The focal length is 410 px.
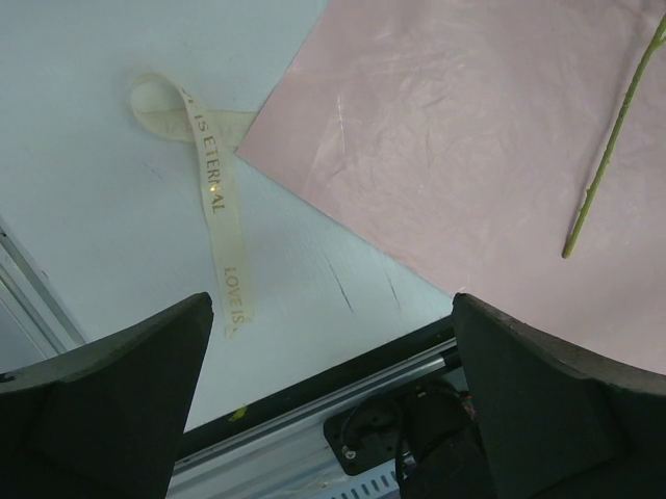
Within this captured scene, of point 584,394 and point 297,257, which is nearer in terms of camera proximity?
point 584,394

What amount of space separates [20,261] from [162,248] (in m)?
0.107

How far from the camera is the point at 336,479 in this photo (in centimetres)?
40.7

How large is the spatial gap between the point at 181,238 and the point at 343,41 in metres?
0.191

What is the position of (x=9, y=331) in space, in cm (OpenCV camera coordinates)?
(-26.3, 6.1, 32.6)

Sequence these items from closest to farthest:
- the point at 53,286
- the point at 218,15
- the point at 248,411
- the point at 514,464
the point at 514,464
the point at 218,15
the point at 53,286
the point at 248,411

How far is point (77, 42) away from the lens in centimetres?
27.1

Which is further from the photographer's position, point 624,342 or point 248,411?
point 624,342

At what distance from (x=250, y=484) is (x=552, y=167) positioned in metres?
0.405

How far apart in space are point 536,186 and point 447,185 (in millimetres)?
79

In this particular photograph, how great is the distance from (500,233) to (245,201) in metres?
0.217

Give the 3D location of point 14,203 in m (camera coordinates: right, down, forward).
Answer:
(-0.236, -0.039, 0.296)

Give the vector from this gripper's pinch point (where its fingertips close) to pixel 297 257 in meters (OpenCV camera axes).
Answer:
(-0.030, -0.016, 0.187)

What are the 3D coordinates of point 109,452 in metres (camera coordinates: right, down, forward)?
(-0.046, 0.040, 0.083)

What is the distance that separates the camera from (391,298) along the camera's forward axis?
0.359 meters

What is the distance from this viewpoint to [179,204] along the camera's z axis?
311 millimetres

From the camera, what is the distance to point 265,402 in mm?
378

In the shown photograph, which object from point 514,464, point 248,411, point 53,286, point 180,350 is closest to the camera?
point 514,464

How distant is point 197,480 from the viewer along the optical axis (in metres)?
0.392

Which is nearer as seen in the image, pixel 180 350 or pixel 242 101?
pixel 180 350

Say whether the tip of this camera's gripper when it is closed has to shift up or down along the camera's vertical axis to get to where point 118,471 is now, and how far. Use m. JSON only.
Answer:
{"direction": "down", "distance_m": 0.029}

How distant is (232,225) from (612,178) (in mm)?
325

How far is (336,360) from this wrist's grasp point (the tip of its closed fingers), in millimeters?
235

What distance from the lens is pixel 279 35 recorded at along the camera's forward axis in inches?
11.20

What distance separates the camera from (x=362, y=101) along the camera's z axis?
30.5cm

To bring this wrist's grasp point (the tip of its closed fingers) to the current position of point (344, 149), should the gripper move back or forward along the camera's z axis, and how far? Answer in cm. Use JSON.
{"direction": "forward", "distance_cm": 16.5}

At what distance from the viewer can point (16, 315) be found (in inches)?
12.70
